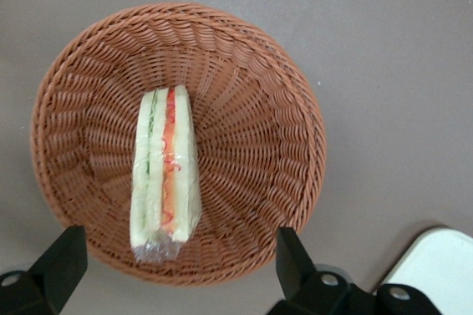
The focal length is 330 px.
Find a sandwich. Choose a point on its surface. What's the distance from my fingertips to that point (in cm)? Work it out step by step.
Where the fingertips would meet: pixel (183, 231), depth ≈ 16.3 cm
Sandwich: pixel (163, 175), depth ≈ 27.2 cm
Ahead = object depth - fingertip depth = 27.2 - 16.3 = 10.9 cm
Right of the fingertips ≈ -2.5 cm
Down from the fingertips ≈ -1.3 cm
Distance = √(ahead² + right² + down²) = √(10.9² + (-2.5)² + (-1.3)²) = 11.3 cm
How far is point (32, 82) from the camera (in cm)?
36.5
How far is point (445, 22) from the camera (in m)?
0.317
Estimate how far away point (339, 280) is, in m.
0.102
